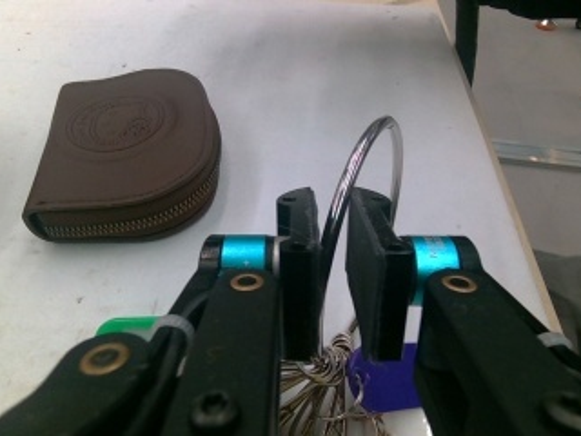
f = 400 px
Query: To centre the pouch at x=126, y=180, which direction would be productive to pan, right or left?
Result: left
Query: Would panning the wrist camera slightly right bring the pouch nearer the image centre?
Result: no
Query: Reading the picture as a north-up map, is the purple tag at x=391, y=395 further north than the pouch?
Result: no
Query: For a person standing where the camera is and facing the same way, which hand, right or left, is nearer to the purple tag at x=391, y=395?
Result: right
